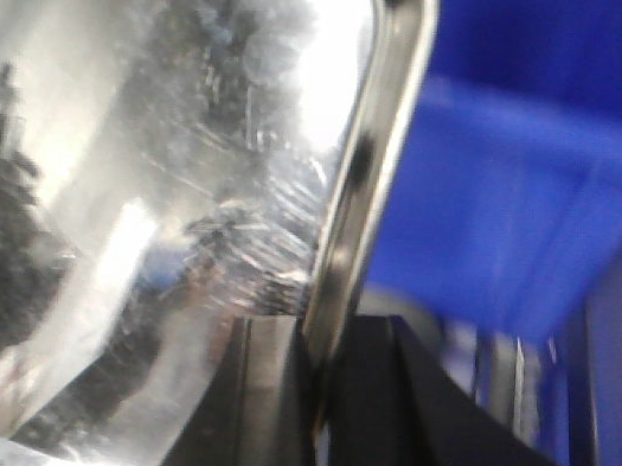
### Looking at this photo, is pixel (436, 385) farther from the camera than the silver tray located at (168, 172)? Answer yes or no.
No.

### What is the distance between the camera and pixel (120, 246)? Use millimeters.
Approximately 158 mm.

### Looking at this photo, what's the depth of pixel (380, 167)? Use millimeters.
Approximately 127 mm.

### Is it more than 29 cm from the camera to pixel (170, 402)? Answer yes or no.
No.

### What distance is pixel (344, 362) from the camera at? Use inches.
Approximately 4.2 in.

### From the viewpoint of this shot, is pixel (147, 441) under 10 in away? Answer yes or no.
Yes.

